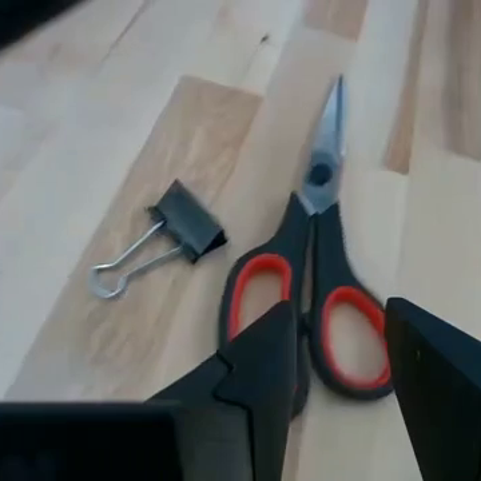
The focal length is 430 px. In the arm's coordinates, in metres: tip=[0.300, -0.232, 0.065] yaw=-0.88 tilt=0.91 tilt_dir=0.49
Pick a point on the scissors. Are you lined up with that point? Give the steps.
Scissors: at (311, 226)
Spot straight below the gripper: (286, 387)
Gap right in the image ≈ 0.009 m
Gap up in the image ≈ 0.074 m
Image right, in the arm's axes = (cos(yaw), sin(yaw)) = (cos(-0.88), sin(-0.88)) = (0.637, -0.771)
Image up, in the arm's axes = (-sin(yaw), cos(yaw)) = (0.771, 0.637)
Move = gap right · image right + gap up · image up = 0.009 · (0.637, -0.771) + 0.074 · (0.771, 0.637) = (0.063, 0.040) m
Goal = tip + move = (0.300, -0.232) + (0.063, 0.040) = (0.363, -0.192) m
Length of the move = √(0.063² + 0.040²) = 0.075 m
Lined up (within 0.02 m)? 0.075 ≥ 0.02, so no
